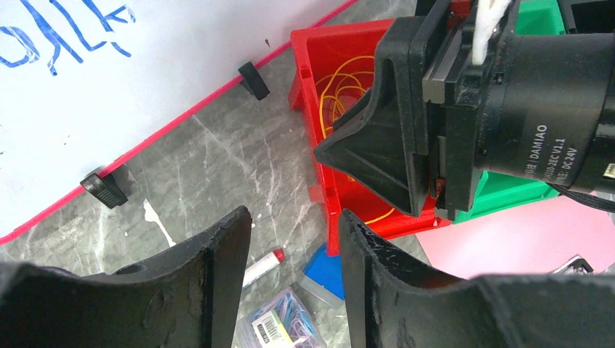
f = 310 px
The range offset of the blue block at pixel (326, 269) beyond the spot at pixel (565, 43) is 17.4 centimetres.
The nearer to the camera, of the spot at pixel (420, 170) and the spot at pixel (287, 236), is the spot at pixel (420, 170).
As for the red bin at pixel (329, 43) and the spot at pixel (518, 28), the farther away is the spot at pixel (518, 28).
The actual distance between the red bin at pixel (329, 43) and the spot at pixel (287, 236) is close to 17.4 centimetres.
